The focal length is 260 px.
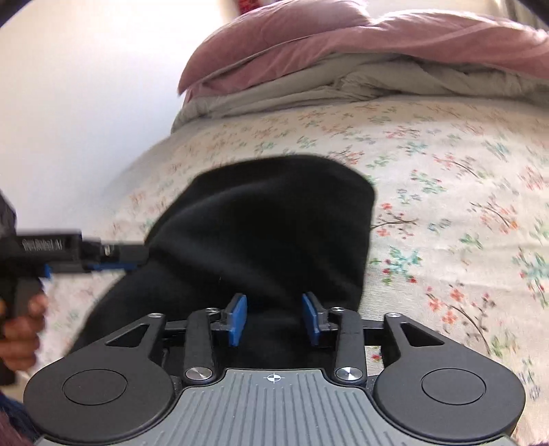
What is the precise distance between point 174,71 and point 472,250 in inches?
68.46

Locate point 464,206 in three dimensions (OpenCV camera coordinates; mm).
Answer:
(174, -30, 189)

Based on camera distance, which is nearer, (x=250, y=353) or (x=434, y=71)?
(x=250, y=353)

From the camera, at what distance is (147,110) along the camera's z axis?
1.22 meters

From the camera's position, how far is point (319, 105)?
49.8cm

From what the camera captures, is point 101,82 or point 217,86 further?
point 101,82

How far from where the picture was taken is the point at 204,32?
4.393 feet

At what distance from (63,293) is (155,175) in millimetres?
329

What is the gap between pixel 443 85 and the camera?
342 millimetres

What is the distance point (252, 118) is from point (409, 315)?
57.5 centimetres

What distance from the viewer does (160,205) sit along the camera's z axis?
0.40m

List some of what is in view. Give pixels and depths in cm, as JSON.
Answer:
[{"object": "white wall", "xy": [86, 86], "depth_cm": 86.1}, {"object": "pants", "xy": [261, 233], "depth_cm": 16.6}]

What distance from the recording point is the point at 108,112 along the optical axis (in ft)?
3.35

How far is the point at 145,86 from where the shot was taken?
3.794ft

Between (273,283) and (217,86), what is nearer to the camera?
(273,283)

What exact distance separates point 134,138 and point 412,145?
1.41 metres

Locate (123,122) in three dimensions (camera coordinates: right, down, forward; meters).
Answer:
(-0.841, -0.638, 1.115)

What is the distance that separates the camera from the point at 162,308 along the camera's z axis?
5.80 inches
